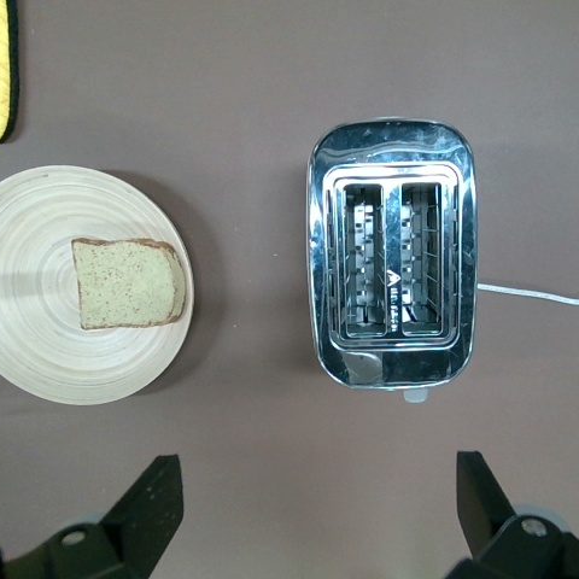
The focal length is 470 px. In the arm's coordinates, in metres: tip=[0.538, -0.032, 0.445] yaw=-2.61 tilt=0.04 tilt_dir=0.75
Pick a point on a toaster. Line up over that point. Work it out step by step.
Toaster: at (391, 181)
Going straight down, the gripper lands at: (349, 316)
Gap right in the image ≈ 0.040 m
Gap up in the image ≈ 0.124 m
Image right, in the arm's axes = (cos(yaw), sin(yaw)) = (cos(-2.61), sin(-2.61)) = (-0.862, -0.507)
Image up, in the arm's axes = (-sin(yaw), cos(yaw)) = (0.507, -0.862)
Move = gap right * image right + gap up * image up = 0.040 * (-0.862, -0.507) + 0.124 * (0.507, -0.862) = (0.028, -0.127) m
New position = tip + move = (0.538, -0.032) + (0.028, -0.127) = (0.566, -0.159) m
Length of the move = sqrt(0.028^2 + (-0.127)^2) = 0.130 m
Already lined up (within 0.02 m)? 0.130 >= 0.02, so no
